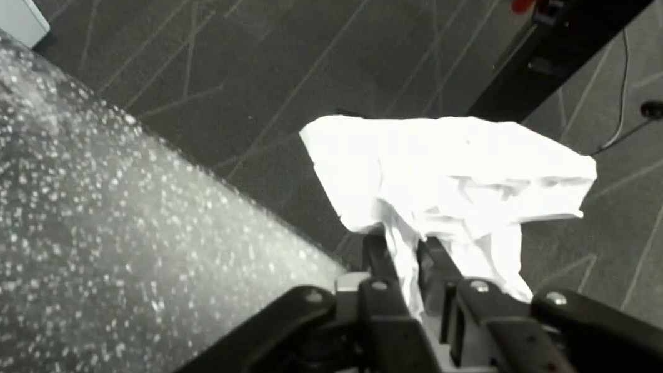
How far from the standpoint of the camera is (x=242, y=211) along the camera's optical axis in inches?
7.32

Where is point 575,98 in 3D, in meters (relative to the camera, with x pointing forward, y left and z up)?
(1.300, -0.677, 0.244)

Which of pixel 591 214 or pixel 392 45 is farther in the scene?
pixel 392 45

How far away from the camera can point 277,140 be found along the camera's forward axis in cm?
114.6

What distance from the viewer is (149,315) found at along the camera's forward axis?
0.17 m

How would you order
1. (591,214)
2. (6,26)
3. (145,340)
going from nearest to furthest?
1. (145,340)
2. (6,26)
3. (591,214)

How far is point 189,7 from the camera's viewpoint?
1240 mm

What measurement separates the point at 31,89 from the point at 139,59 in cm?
108.5

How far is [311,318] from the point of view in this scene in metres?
0.11

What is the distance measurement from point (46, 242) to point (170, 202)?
0.05 meters

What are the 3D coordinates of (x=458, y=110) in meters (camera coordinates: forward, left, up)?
(1.229, -0.334, 0.201)

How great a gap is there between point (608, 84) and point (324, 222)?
91.6 centimetres

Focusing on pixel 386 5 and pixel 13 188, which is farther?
pixel 386 5

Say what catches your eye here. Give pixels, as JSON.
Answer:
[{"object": "paper", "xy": [449, 163]}]

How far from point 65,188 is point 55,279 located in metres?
0.04

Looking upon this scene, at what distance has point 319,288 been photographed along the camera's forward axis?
0.405 feet

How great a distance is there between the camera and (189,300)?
0.17m

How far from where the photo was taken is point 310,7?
1.29 m
